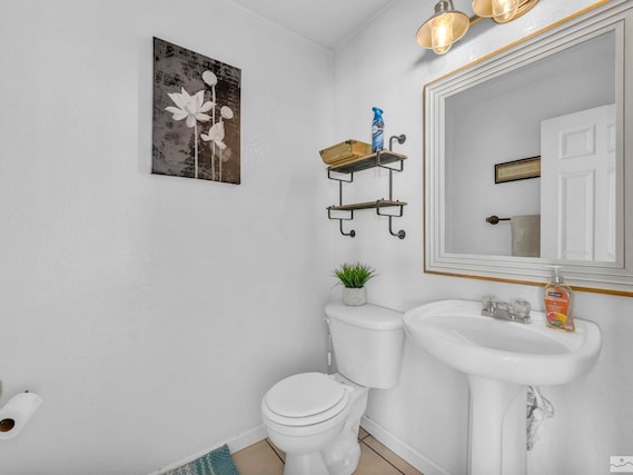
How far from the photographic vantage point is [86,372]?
1.16 m

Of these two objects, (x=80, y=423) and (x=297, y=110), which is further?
(x=297, y=110)

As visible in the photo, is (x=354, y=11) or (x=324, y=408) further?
(x=354, y=11)

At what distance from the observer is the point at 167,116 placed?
1.28 meters

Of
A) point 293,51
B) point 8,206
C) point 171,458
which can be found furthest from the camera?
point 293,51

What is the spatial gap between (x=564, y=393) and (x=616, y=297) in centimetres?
36

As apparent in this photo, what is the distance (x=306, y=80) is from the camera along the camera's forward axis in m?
1.74

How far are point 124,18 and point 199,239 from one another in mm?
982

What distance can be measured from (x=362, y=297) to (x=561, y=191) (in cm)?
96

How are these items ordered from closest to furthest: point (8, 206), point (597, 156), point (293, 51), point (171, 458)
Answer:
point (597, 156), point (8, 206), point (171, 458), point (293, 51)

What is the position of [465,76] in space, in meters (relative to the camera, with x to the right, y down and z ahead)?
(0.61, -0.66, 1.16)

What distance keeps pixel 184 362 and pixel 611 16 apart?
2.01 metres

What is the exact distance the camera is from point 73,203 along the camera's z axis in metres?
1.13

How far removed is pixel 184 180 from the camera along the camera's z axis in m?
1.35

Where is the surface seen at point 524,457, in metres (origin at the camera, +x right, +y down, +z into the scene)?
(0.66, 0.70, 0.89)

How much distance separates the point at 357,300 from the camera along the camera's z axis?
1.54 meters

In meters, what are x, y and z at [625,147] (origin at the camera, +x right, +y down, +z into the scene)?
(0.88, -0.26, 0.80)

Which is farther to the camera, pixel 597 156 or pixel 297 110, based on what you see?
pixel 297 110

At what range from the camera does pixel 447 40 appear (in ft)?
3.61

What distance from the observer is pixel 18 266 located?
3.41 ft

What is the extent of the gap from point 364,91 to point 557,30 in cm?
89

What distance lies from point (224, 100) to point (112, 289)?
39.7 inches

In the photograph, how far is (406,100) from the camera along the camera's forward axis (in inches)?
54.8
